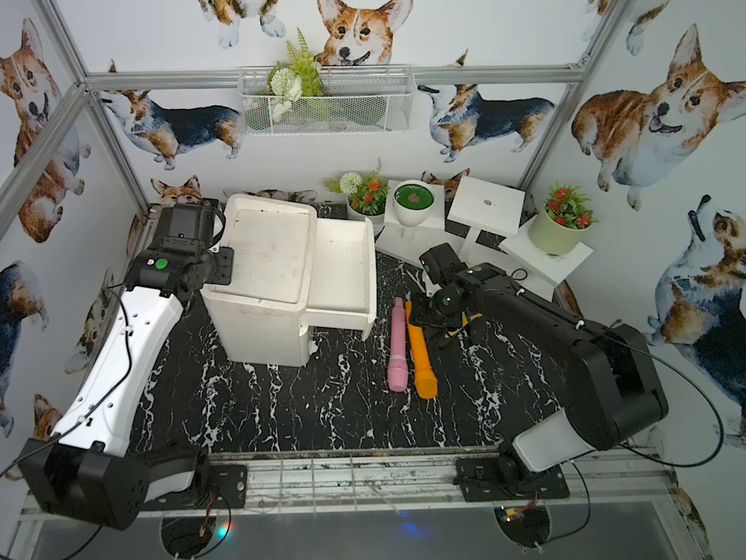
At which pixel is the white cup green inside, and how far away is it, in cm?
(413, 201), 92.6 cm
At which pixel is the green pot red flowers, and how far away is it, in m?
(556, 230), 0.844 m
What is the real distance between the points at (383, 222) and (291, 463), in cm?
57.1
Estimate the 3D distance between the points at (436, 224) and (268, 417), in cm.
59.3
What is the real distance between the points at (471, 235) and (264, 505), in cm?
74.8
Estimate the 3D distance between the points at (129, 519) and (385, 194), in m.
0.816
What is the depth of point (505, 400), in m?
0.858
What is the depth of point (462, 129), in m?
1.091
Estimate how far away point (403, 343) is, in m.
0.916
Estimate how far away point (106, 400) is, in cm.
41.3
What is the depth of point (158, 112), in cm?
102.1
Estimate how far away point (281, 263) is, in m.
0.795
